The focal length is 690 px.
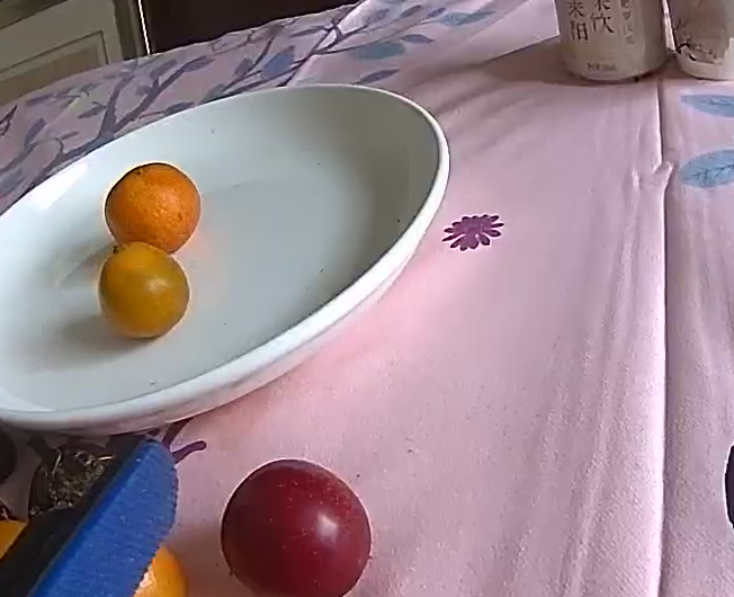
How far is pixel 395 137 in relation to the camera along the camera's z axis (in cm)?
32.9

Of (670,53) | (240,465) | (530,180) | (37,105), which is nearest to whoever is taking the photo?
(240,465)

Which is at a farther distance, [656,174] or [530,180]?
[530,180]

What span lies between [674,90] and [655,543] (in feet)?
0.879

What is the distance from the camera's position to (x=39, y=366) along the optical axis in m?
0.284

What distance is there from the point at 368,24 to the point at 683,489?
1.584 feet

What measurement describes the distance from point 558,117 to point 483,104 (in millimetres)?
51

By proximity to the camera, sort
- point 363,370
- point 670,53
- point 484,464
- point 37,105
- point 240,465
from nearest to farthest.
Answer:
point 484,464
point 240,465
point 363,370
point 670,53
point 37,105

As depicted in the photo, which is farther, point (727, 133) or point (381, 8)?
point (381, 8)

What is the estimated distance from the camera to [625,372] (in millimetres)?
208

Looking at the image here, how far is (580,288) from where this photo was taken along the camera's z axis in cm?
24.5

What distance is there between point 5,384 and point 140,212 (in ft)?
0.330

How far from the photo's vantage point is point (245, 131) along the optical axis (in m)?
0.399

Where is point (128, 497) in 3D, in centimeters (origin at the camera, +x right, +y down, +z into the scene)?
(-3.7, 3.0, 9.9)

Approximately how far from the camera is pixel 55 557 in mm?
79

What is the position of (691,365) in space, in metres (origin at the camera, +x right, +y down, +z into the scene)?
(0.101, 0.022, 0.201)

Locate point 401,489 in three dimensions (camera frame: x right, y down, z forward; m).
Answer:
(0.009, 0.057, 0.201)

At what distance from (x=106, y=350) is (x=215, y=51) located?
15.58 inches

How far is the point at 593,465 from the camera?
0.186 meters

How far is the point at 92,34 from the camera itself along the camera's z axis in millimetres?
1186

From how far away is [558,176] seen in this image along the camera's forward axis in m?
0.306

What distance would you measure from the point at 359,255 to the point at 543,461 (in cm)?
12.6
